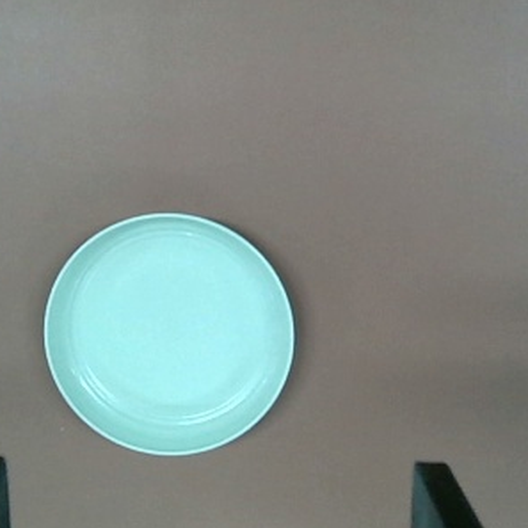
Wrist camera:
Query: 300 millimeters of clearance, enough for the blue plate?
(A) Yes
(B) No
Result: (A)
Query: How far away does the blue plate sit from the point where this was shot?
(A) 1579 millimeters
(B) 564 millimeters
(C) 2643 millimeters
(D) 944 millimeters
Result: (B)
